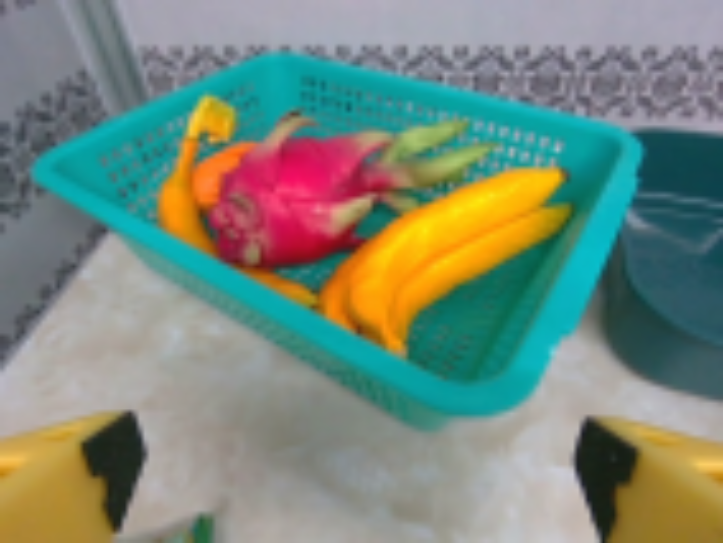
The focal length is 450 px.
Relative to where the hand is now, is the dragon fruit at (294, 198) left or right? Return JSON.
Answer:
{"result": "left"}
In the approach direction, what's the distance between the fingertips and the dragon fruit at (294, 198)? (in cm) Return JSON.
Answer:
{"result_cm": 22.2}
